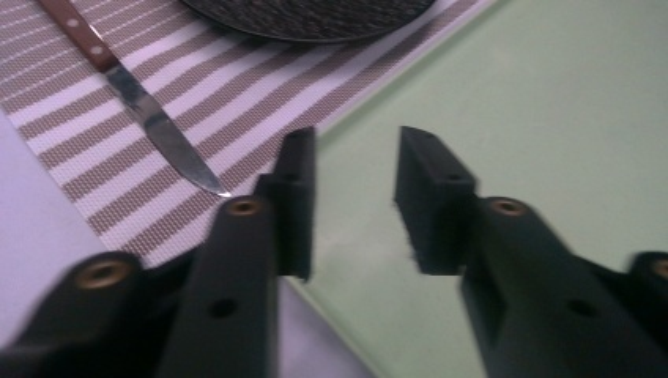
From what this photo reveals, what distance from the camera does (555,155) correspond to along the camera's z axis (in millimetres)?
201

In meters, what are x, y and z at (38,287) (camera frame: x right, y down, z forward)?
(-0.130, 0.043, 0.149)

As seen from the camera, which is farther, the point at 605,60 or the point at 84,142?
the point at 605,60

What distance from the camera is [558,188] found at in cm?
19.1

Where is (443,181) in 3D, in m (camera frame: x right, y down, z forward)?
(0.026, -0.002, 0.081)

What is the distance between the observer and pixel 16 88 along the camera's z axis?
0.622 ft

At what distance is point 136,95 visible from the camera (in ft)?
0.638

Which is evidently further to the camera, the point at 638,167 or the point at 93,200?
the point at 638,167

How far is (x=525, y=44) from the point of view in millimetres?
236

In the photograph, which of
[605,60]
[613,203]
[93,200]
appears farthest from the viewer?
[605,60]

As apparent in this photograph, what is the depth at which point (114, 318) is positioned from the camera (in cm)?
5.2

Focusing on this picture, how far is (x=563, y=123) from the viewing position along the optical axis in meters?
0.211

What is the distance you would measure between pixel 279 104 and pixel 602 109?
0.207 meters

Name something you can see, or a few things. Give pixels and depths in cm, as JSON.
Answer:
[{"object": "knife", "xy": [148, 118], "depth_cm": 18.9}]

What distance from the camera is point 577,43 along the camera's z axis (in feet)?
0.798

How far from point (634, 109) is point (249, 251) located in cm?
27.2

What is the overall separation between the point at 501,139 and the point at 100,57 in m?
0.238

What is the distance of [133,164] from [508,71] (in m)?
0.233
